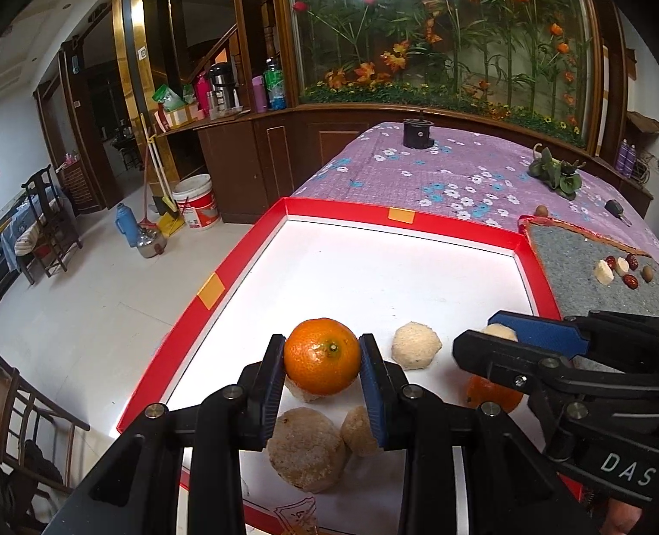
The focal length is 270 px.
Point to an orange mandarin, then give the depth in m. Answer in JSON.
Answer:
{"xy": [322, 362], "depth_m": 0.096}

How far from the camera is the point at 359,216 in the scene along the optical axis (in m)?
0.264

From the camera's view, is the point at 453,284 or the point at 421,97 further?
the point at 421,97

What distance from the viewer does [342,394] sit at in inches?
5.57

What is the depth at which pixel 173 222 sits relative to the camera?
182.6 cm

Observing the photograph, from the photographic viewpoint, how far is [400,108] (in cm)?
113.3

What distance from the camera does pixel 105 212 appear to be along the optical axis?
96.99 inches

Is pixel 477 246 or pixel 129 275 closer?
pixel 477 246

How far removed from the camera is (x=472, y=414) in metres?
0.067

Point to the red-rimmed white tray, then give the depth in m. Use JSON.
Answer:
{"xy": [404, 225], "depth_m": 0.254}

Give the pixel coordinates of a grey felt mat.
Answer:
(589, 264)

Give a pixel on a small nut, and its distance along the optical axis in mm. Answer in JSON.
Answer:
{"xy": [541, 211], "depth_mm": 291}

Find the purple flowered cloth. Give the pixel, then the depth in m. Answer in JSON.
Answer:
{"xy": [456, 172], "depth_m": 0.419}

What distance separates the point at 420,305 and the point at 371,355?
10.4cm

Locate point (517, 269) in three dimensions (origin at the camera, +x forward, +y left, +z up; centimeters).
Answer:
(21.5, -18.5, -0.1)

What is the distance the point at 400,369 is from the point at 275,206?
21.2 cm

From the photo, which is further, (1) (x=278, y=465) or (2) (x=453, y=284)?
(2) (x=453, y=284)

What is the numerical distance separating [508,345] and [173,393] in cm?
19.0

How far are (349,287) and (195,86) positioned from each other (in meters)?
2.061

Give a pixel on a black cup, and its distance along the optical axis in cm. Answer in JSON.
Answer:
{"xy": [418, 133], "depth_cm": 49.8}

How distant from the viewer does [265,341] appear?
0.174m

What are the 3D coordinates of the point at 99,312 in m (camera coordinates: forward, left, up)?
(1.216, 1.472, -0.279)

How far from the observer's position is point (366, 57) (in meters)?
1.059
